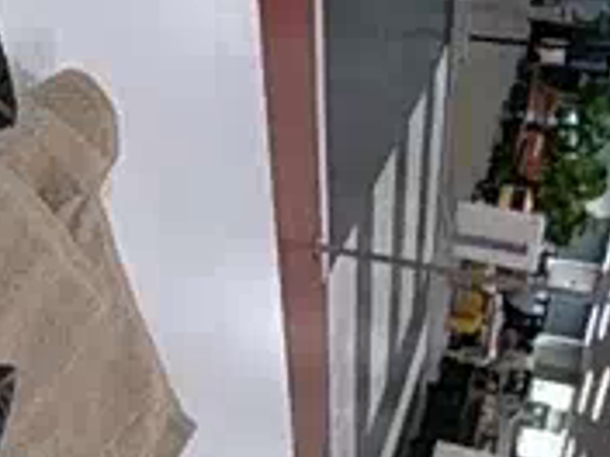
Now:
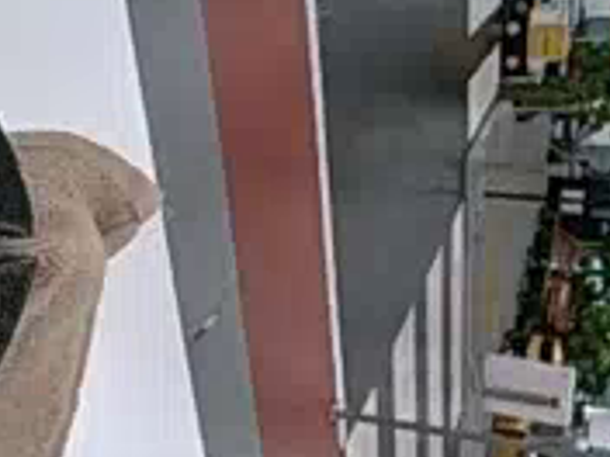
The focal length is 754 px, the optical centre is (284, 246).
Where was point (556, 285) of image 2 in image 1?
[531, 137]
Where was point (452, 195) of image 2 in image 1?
[437, 39]
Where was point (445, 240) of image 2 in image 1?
[429, 83]
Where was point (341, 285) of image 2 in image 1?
[329, 121]
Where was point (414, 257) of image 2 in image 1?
[399, 98]
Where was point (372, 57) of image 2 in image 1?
out of view
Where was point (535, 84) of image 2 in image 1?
out of view
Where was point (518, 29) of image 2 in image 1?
out of view
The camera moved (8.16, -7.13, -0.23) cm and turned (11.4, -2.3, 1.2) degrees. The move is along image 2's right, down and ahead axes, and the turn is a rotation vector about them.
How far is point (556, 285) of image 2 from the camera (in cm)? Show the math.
Same point in image 1: (531, 137)
Lens distortion: small
Corrected for the turn = (531, 137) rotated by (-11.4, 2.3, -1.2) degrees = (562, 282)
Shift in x = 562 - 556 = 6 px, too small to triangulate
Estimated depth ≈ 1203.3 cm
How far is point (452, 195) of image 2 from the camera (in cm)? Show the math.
Same point in image 1: (437, 39)
Lens distortion: small
Corrected for the turn = (437, 39) rotated by (-11.4, 2.3, -1.2) degrees = (460, 189)
Shift in x = 460 - 452 = 8 px, too small to triangulate
Estimated depth ≈ 613.2 cm
